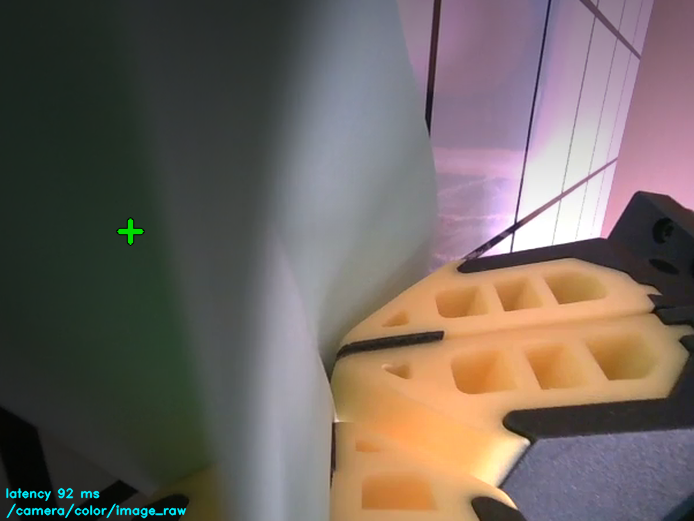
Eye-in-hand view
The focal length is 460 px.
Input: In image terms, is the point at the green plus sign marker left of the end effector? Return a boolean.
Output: True
